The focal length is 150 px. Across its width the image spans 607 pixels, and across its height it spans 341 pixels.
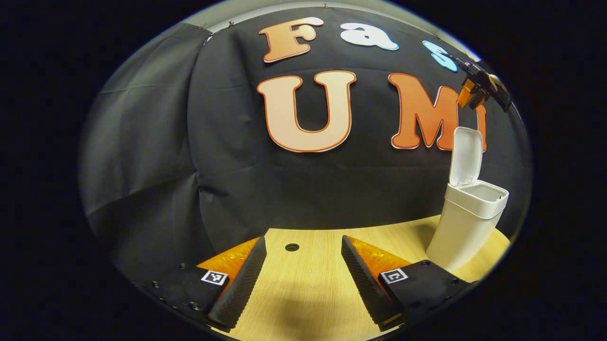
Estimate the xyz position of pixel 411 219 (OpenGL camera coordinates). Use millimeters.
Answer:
(515, -246, -552)

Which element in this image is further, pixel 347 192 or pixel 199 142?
pixel 347 192

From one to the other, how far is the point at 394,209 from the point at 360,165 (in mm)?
285

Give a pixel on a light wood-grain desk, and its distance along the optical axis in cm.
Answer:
[313, 279], 38.2 cm

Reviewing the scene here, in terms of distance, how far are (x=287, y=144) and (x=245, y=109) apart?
21.4 cm

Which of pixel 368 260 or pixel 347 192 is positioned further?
pixel 347 192

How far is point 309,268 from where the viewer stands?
1.415 ft

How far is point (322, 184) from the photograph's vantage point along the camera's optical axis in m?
0.527

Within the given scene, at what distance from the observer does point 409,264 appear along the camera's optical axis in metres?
0.071

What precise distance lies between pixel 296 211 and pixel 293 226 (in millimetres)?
96

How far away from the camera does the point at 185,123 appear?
13.72 inches

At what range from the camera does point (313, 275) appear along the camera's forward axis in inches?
15.78

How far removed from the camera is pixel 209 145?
16.53 inches

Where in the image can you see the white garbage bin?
(467, 220)

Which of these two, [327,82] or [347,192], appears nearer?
[327,82]

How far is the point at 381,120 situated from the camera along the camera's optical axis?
411mm

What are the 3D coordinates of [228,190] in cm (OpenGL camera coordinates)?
(-26.4, -6.8, -48.8)

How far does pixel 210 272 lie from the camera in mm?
66

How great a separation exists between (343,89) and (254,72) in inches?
12.36
